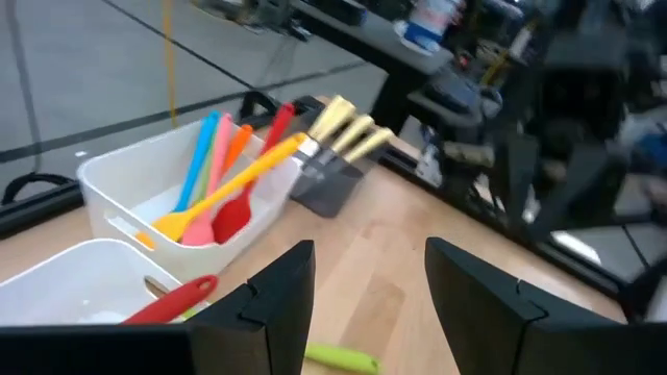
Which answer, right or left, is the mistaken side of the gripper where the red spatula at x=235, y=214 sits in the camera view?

right

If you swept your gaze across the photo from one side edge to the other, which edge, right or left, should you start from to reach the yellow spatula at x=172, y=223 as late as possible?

right

